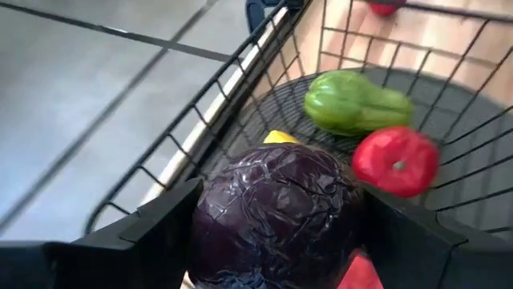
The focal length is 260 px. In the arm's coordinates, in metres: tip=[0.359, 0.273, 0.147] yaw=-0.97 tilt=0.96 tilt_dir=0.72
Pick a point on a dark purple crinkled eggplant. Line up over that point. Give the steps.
Dark purple crinkled eggplant: at (276, 213)
Going straight down, the gripper lands at: (282, 192)
Offset right in the image ≈ 0.000 m
Offset up in the image ≈ -0.021 m
Image right, in the arm's axes = (cos(yaw), sin(yaw)) = (cos(-0.97), sin(-0.97)) = (0.565, -0.825)
Image up, in the arm's axes = (-sin(yaw), cos(yaw)) = (0.825, 0.565)
Move = offset right · image right + offset up · image up = 0.000 · (0.565, -0.825) + (-0.021) · (0.825, 0.565) = (-0.017, -0.012) m
Target = tip + move = (0.359, 0.273) + (-0.017, -0.012) = (0.342, 0.261) m
Length of the move = √((-0.017)² + (-0.012)²) = 0.021 m
Lined up already (within 0.02 m)? 0.021 ≥ 0.02, so no
